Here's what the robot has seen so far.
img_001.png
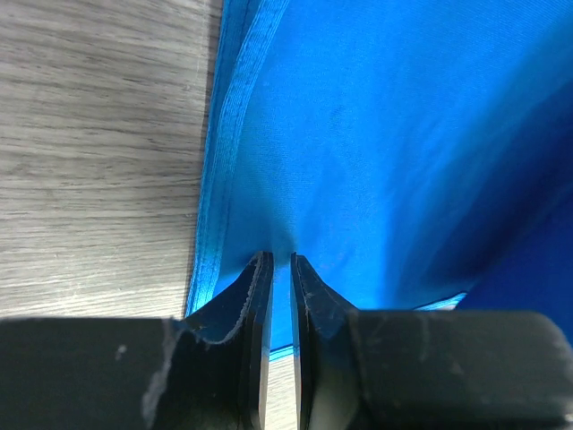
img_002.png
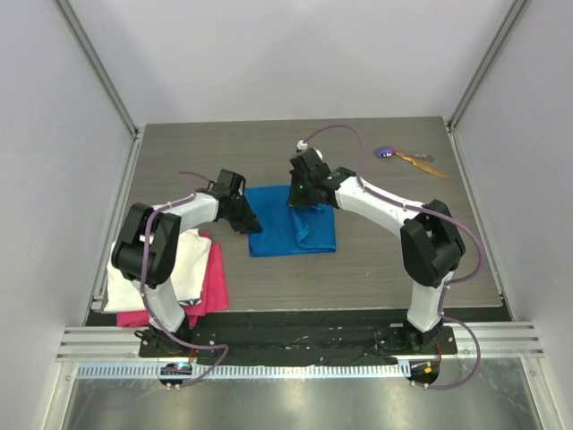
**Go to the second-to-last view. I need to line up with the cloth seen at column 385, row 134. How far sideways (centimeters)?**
Right: 4.3 cm.

